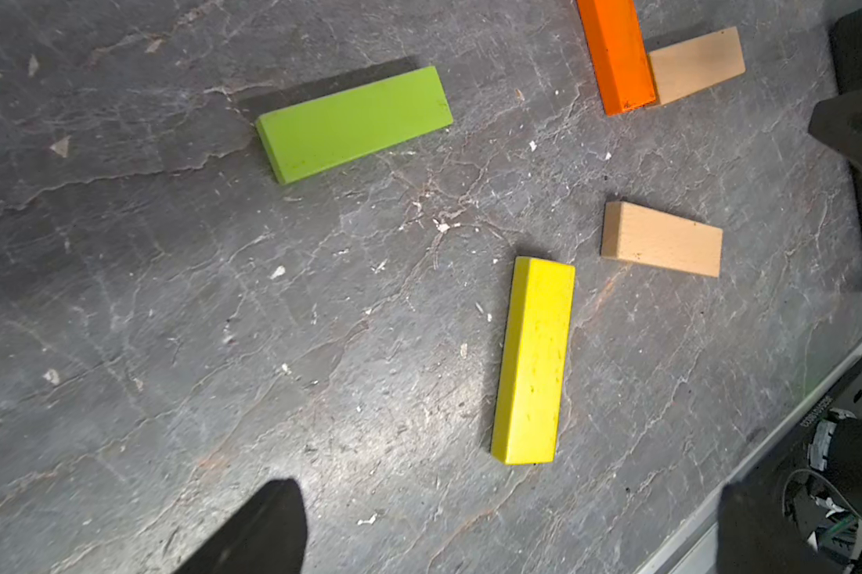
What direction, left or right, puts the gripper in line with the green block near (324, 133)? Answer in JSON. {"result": "left"}
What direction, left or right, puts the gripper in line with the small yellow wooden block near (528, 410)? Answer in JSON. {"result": "right"}
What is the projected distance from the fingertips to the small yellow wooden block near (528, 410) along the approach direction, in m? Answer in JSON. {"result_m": 0.118}
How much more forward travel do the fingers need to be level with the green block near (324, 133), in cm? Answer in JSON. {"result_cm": 12.8}
